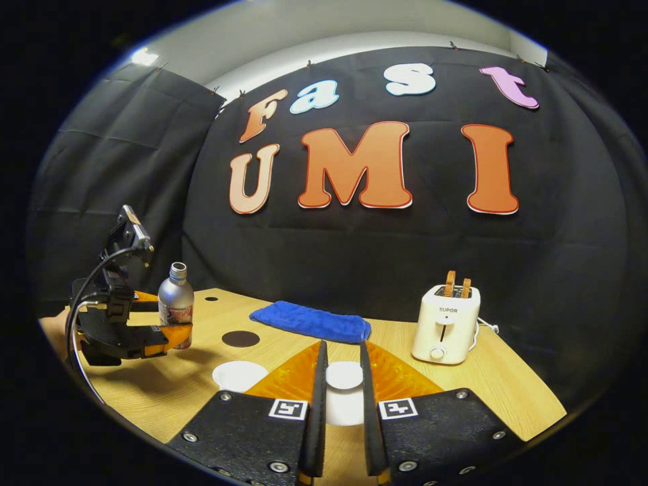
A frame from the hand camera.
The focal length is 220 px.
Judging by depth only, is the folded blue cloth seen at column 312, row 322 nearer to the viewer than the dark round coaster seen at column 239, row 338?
no
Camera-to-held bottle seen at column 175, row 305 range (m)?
roughly 0.256m
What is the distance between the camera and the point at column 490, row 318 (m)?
roughly 0.432m
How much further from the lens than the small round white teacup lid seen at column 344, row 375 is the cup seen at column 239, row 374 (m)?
roughly 0.134m
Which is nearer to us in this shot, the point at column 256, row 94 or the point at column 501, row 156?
the point at column 501, row 156
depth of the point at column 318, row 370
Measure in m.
roughly 0.104m
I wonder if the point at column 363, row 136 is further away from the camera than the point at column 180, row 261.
no
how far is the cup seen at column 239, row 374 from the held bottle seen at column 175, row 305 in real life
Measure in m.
roughly 0.149m
